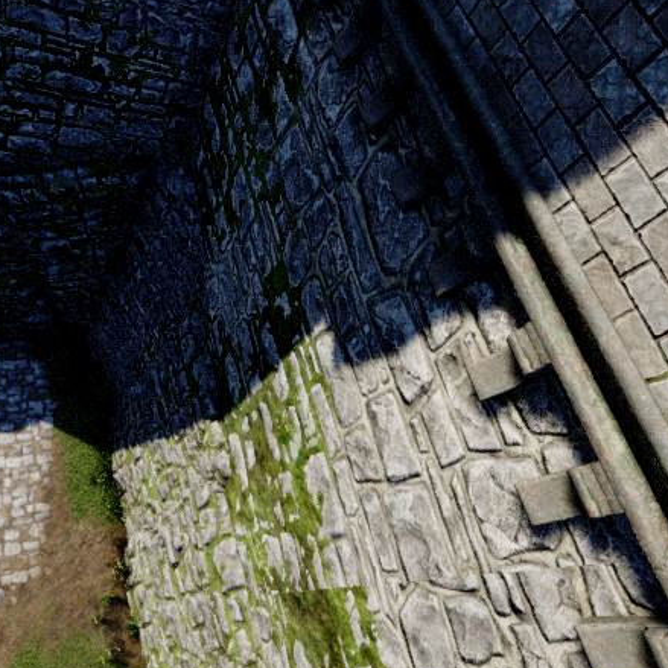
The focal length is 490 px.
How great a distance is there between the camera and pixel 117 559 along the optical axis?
11.9 metres

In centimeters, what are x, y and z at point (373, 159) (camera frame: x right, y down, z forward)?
(41, -191, 544)

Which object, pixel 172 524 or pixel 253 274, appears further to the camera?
pixel 172 524

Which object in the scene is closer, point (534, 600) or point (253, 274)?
point (534, 600)

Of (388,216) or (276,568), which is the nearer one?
(388,216)

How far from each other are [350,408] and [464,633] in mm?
2544

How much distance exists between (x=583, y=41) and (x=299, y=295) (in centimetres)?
445

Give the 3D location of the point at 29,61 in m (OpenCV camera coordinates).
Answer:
(-5.21, -4.64, 8.05)

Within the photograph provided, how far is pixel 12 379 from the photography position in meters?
12.8

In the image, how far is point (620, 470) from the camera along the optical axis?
119 inches

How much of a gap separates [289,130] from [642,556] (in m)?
6.21

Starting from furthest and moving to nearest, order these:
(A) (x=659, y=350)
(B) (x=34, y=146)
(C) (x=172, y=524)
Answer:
1. (C) (x=172, y=524)
2. (B) (x=34, y=146)
3. (A) (x=659, y=350)

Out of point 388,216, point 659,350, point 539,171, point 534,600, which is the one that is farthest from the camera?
point 388,216

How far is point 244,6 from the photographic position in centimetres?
796

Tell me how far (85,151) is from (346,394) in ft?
26.7

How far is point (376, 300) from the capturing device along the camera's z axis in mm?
5476

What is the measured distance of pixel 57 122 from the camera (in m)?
9.21

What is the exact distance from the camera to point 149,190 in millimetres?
10870

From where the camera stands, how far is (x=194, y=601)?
9.73 metres

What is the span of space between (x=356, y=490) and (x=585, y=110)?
447 centimetres

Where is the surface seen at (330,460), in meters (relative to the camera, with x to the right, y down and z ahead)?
(-0.06, 1.66, 6.34)

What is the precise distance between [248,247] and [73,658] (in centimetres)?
1050

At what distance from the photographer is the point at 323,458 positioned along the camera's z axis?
6.49m
